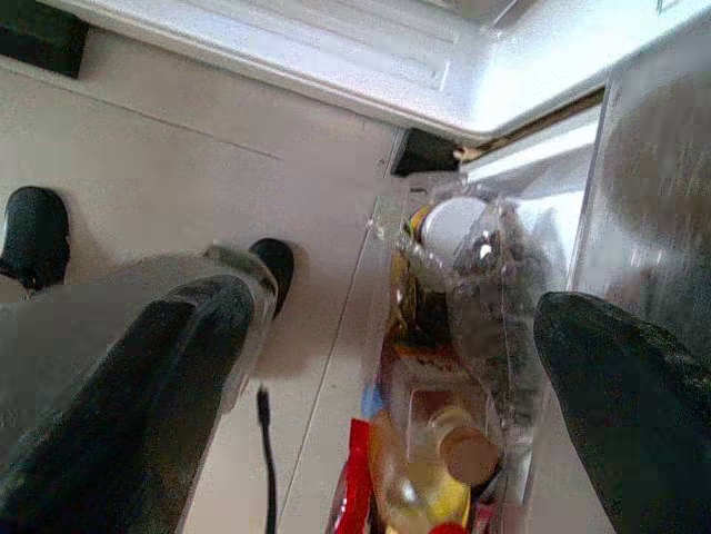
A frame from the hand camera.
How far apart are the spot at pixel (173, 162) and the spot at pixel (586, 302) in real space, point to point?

607 mm

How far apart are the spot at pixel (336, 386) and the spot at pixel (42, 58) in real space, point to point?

575 mm

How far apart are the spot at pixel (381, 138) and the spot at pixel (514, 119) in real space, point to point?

223 mm

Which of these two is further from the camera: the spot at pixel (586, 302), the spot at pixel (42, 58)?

The spot at pixel (42, 58)

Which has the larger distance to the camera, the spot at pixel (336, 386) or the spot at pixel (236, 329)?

The spot at pixel (336, 386)

